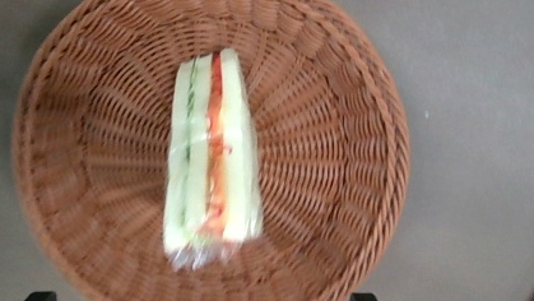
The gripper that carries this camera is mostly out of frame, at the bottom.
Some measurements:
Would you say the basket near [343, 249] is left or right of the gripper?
right
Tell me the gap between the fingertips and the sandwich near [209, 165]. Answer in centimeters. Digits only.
15.8
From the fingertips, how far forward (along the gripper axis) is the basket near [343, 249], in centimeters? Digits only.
21.5
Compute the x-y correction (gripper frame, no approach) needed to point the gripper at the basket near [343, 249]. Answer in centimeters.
9.1 right, 6.8 down
